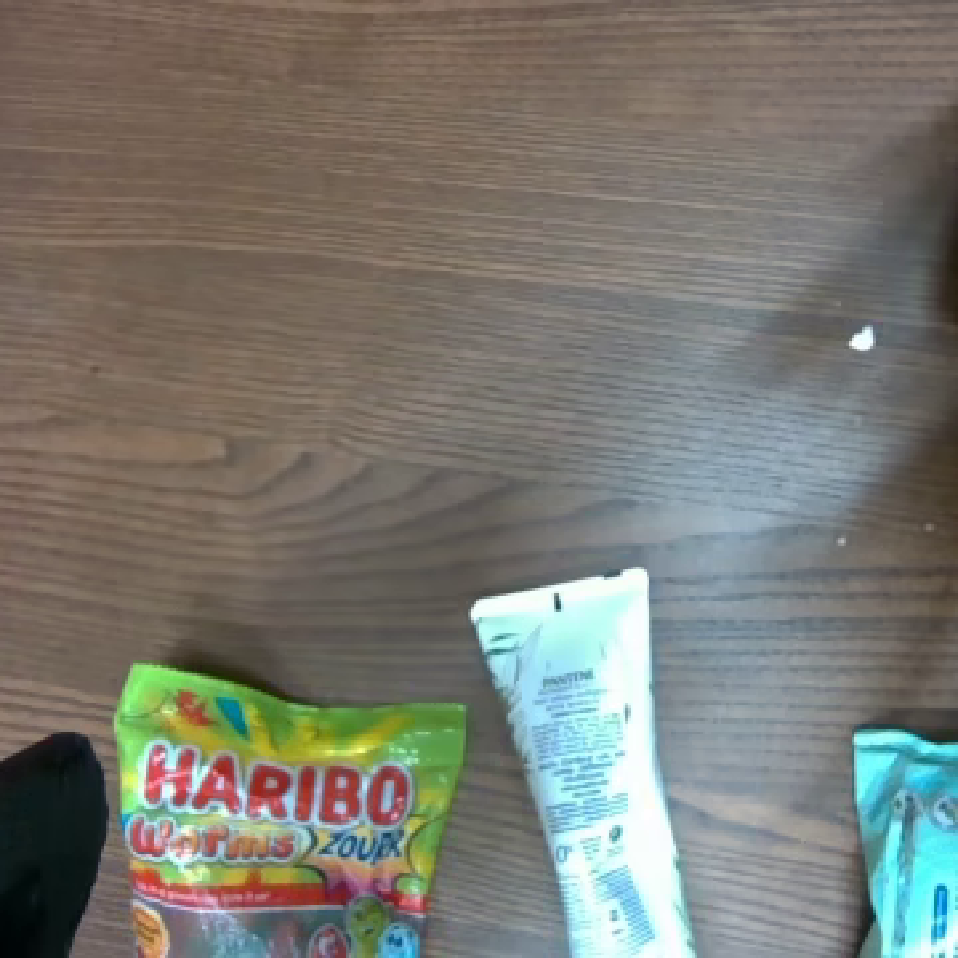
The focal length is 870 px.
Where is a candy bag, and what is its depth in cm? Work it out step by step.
Location: (286, 797)
Opposite edges: (123, 811), (448, 811)
Span in pixels = 448 - 123 = 325 px
Real span: about 12.9 cm
Depth = focal length * real span / span in pixels = 870 * 12.9 / 325 = 34.5 cm
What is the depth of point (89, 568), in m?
0.395
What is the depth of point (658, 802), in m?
0.353
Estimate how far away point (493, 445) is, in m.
0.389
